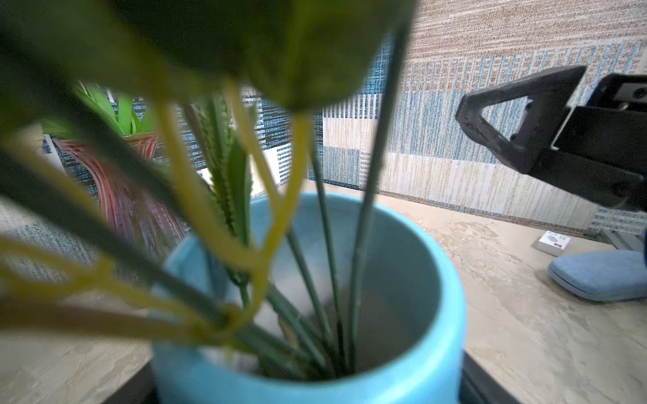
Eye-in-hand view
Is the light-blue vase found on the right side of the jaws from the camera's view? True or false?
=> true
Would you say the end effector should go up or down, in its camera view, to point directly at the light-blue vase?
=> up
